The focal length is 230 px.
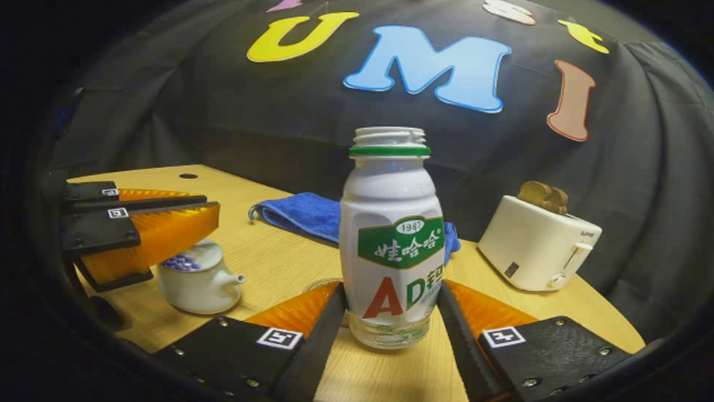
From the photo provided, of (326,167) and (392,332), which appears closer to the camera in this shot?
(392,332)

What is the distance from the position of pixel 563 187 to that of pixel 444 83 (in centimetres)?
43.0

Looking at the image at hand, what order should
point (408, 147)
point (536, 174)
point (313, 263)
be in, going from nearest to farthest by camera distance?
point (408, 147) → point (313, 263) → point (536, 174)

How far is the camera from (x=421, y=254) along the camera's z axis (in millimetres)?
104

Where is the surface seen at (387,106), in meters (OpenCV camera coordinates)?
(0.065, -0.249, 0.470)

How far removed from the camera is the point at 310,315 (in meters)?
0.095

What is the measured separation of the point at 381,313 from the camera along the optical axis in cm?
11.2

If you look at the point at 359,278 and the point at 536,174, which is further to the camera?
the point at 536,174

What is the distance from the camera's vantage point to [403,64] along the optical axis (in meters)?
0.425

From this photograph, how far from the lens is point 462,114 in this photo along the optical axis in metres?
0.423

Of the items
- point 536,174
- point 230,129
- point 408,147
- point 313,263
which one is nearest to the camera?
point 408,147

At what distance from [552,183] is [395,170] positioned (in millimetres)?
552

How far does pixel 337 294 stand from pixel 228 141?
28.83 inches

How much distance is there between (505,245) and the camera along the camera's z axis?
0.333 meters

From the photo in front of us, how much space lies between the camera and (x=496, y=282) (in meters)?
0.302

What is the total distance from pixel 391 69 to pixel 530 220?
1.552 feet

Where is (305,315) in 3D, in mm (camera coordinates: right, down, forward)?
(-27, 63, 95)

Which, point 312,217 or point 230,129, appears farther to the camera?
point 230,129

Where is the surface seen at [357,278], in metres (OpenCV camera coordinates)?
(-0.001, 0.047, 0.113)

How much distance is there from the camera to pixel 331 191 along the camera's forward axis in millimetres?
568

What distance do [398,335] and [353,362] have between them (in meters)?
0.055

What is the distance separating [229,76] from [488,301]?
87.4 centimetres

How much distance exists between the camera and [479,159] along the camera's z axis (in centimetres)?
44.2
